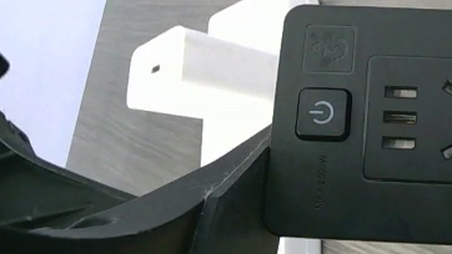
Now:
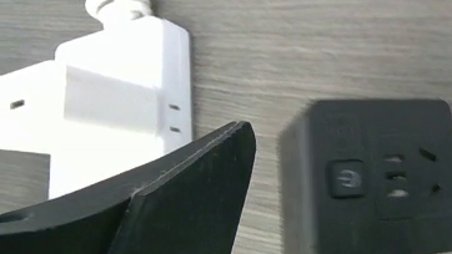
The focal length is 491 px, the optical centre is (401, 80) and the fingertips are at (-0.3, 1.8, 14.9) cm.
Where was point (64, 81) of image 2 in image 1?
[183, 46]
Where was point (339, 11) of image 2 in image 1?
out of view
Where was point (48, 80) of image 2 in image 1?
[173, 45]
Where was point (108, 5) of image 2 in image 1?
out of view
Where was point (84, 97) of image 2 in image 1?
[205, 62]
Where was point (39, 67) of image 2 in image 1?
[169, 34]
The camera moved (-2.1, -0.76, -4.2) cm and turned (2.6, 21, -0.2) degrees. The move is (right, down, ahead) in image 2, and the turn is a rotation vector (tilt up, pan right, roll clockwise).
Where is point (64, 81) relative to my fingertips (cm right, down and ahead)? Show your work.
Match in image 1: (183, 46)
Lens distortion: small
Corrected for the turn = (183, 46) rotated by (-2.6, -21, 0.2) degrees = (-88, 61)
Shift in x = -88 - 64 = -152 px
Pixels from centre = -88 - 401 = -489 px
Depth = (focal length * move right - pixels from centre * move ahead) / shift = (491 * (-2.1) - (-489) * (-4.2)) / (-152) = (-1031.1 - 2053.8) / (-152) = -3084.9 / (-152) = 20.3 cm
Right of the camera ~ -14.1 cm
Down from the camera ~ 0.1 cm
From the fingertips = (right, down, depth) - fingertips = (-14.1, 0.1, 20.3) - (-0.3, 1.8, 14.9) = (-13.8, -1.7, 5.4) cm
If I closed now, would that point be between the fingertips? no
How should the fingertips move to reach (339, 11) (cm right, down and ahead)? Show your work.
Match in image 1: out of view, so can't triangulate
Depth ~ 27.4 cm
Right of the camera = (x - centre x) * depth / focal length = (339 - 401) * 27.4 / 491 = -3.5 cm
Down from the camera = (y - centre y) * depth / focal length = (11 - 80) * 27.4 / 491 = -3.9 cm
From the fingertips = (right, down, depth) - fingertips = (-3.5, -3.9, 27.4) - (-0.3, 1.8, 14.9) = (-3.2, -5.7, 12.5) cm
If I closed now, would that point be between the fingertips? no
